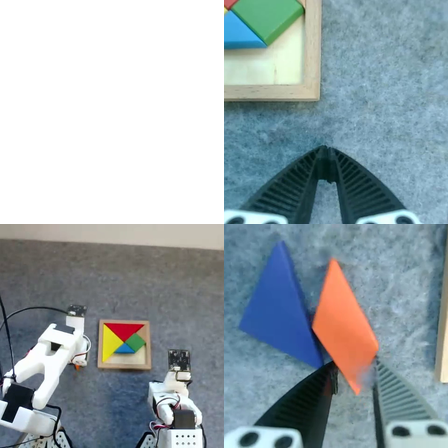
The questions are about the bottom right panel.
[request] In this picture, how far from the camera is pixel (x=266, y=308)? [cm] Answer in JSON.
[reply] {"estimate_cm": 11}
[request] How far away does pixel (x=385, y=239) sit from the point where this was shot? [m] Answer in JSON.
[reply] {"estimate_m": 0.10}
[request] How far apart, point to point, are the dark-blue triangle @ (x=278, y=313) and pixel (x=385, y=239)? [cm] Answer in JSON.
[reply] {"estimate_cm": 6}
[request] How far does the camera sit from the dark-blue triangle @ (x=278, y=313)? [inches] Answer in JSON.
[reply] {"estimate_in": 4}
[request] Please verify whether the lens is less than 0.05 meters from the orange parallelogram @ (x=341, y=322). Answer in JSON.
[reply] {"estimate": false}
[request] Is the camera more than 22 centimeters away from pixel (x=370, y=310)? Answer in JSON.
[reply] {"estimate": false}
